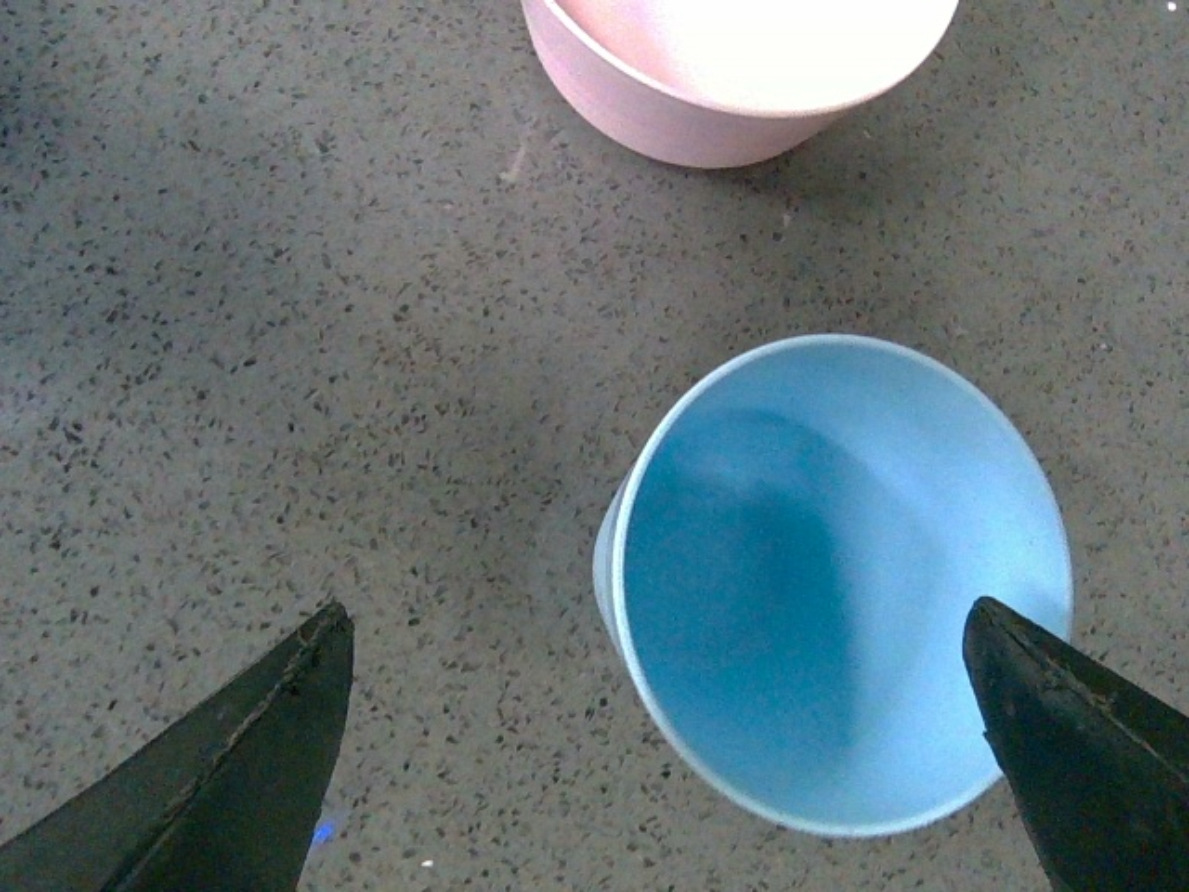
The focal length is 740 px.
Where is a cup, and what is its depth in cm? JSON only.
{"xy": [807, 530], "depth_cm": 18.7}
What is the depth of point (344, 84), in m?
0.199
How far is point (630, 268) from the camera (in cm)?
20.6
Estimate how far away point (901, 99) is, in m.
0.237
